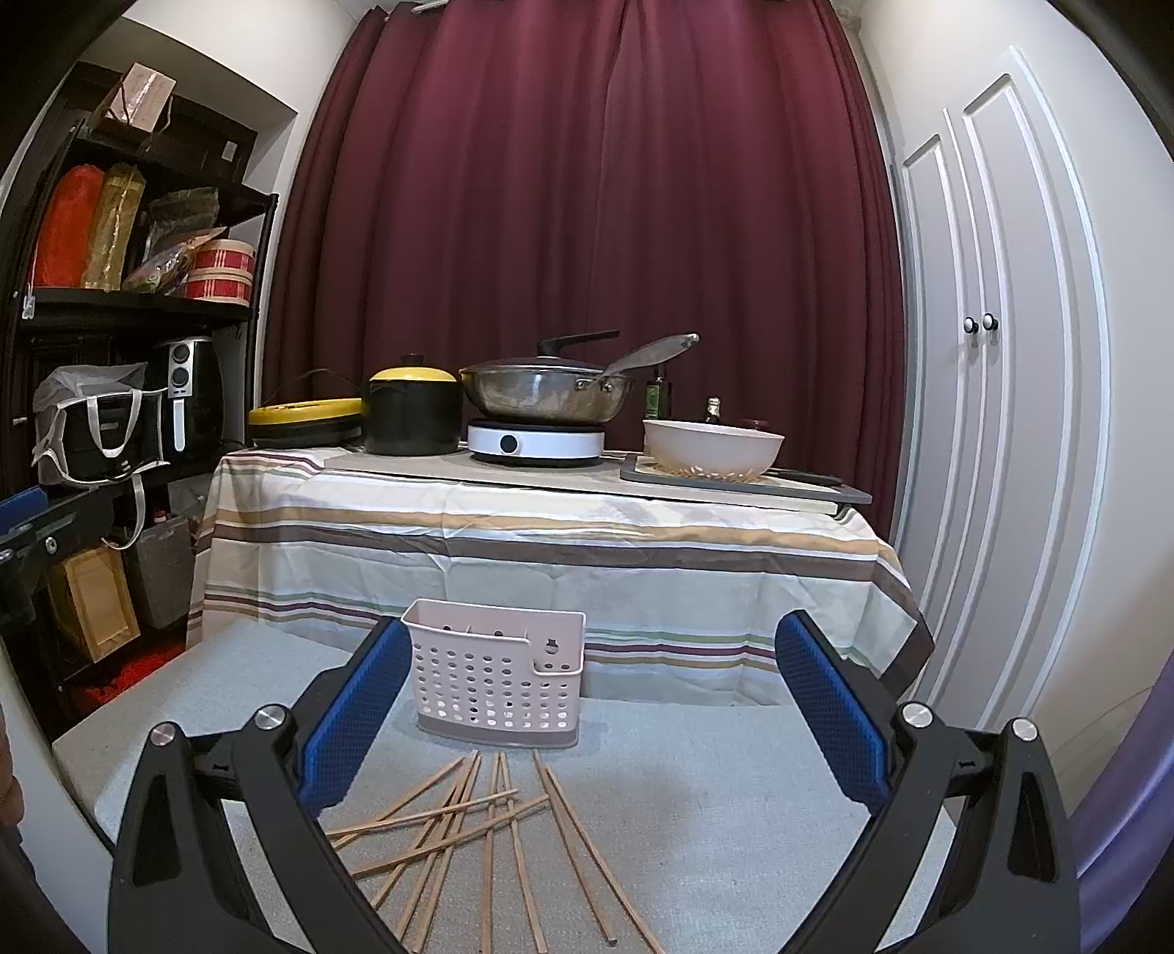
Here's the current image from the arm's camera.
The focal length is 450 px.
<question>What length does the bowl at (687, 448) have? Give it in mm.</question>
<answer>It comes to about 207 millimeters.</answer>
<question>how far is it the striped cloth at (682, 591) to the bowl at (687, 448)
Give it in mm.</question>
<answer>Best guess: 206 millimeters.</answer>
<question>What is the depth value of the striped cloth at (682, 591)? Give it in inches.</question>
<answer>Estimated at 23.1 inches.</answer>
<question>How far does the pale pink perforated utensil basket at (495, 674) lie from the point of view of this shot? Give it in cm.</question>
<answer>41.1 centimeters, roughly.</answer>
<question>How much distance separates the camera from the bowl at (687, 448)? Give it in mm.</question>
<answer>Roughly 646 millimeters from the viewpoint.</answer>
